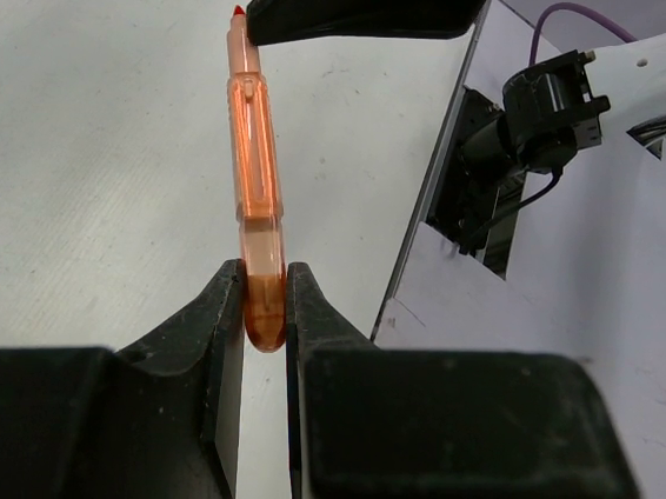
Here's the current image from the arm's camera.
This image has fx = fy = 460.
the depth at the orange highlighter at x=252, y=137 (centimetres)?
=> 14.0
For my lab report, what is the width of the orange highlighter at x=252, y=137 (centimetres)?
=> 1.3
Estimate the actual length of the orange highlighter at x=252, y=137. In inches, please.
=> 4.2
